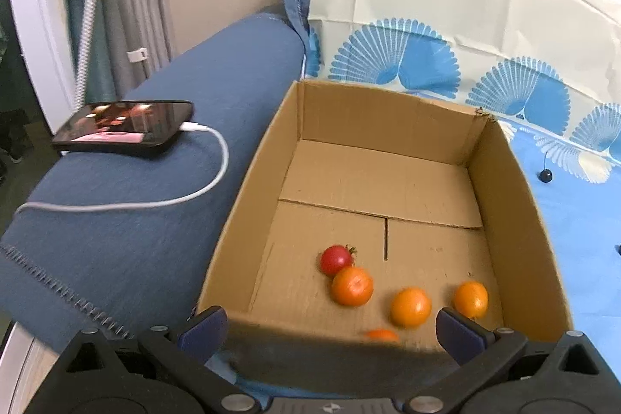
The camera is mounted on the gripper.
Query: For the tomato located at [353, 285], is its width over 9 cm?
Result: no
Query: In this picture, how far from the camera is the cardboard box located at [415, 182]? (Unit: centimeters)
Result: 43.2 cm
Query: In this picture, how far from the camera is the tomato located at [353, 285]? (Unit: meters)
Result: 0.288 m
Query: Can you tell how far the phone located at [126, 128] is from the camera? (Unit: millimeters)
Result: 243 mm
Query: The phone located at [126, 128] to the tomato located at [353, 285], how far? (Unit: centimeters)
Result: 26.2 cm
